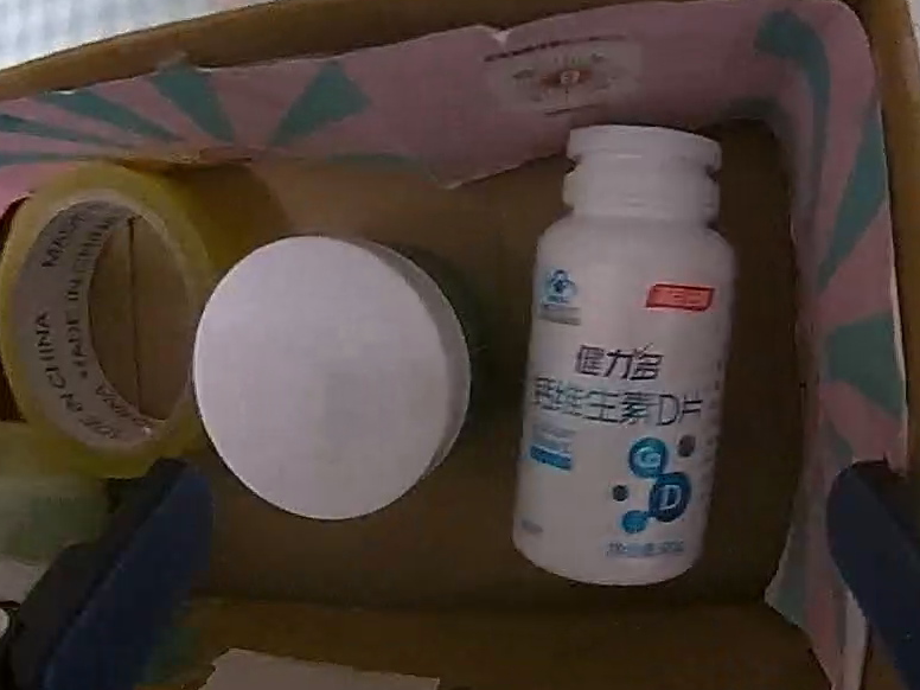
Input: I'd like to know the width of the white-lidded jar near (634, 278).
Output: 4.2 cm wide.
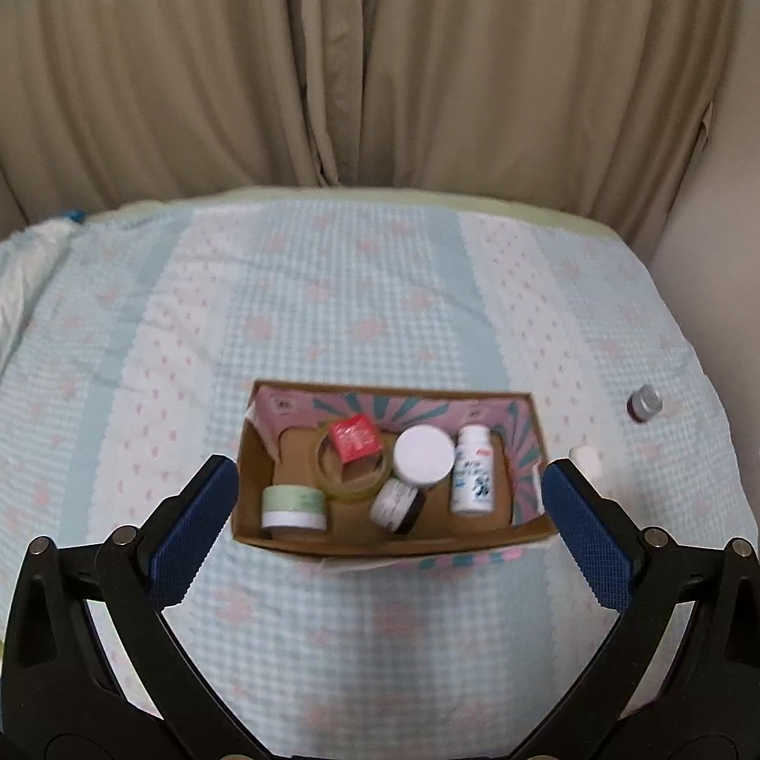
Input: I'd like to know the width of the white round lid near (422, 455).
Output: 7.0 cm wide.
